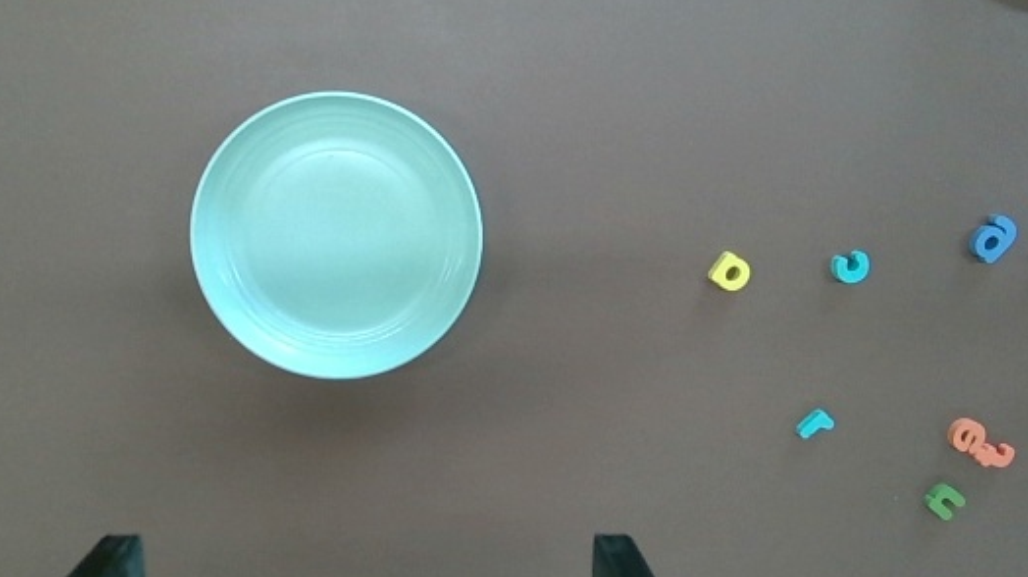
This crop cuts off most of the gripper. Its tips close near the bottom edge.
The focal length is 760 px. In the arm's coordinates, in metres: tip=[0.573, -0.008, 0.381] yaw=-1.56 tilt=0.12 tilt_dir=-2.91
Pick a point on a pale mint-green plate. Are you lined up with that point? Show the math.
Pale mint-green plate: pixel (336, 224)
Spot straight below the gripper: (389, 241)
Offset right in the image: about -0.037 m
Offset up in the image: about 0.012 m
Image right, in the arm's axes = (cos(yaw), sin(yaw)) = (cos(-1.56), sin(-1.56)) = (0.011, -1.000)
Image up, in the arm's axes = (-sin(yaw), cos(yaw)) = (1.000, 0.011)
Move = offset right * image right + offset up * image up = -0.037 * (0.011, -1.000) + 0.012 * (1.000, 0.011) = (0.012, 0.037) m
Target = tip + move = (0.573, -0.008) + (0.012, 0.037) = (0.585, 0.029) m
Distance to move = sqrt(0.012^2 + 0.037^2) = 0.039 m
Lined up (within 0.02 m)? 0.039 >= 0.02, so no
